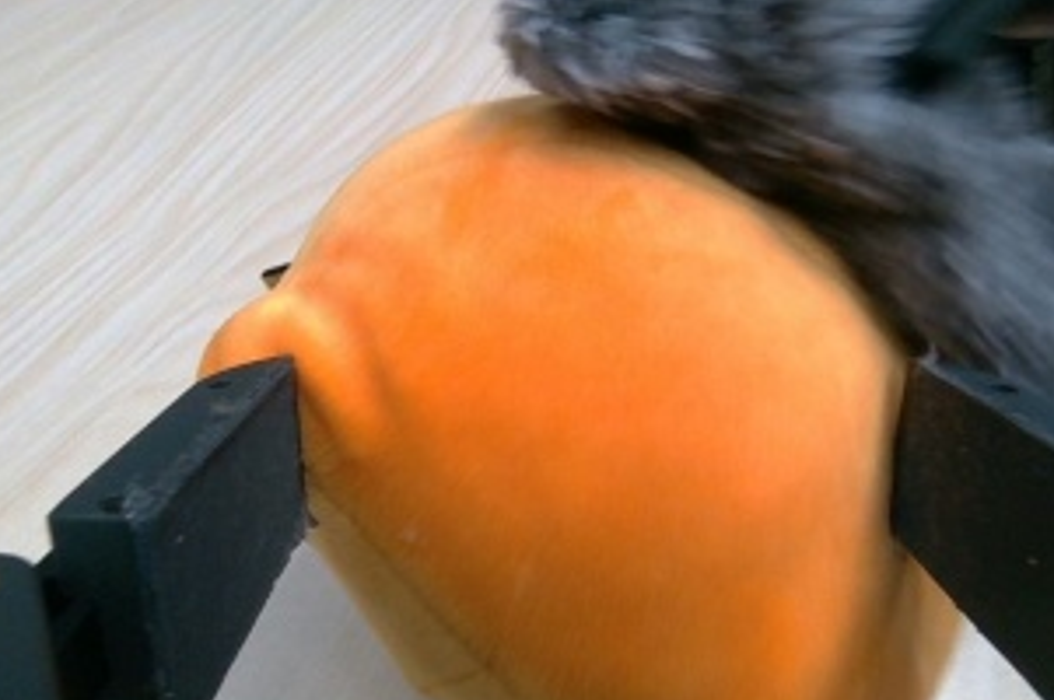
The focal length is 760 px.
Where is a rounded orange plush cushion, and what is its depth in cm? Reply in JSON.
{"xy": [597, 358], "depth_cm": 8.6}
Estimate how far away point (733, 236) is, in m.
0.099
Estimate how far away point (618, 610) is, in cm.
8.6
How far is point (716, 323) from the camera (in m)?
0.086
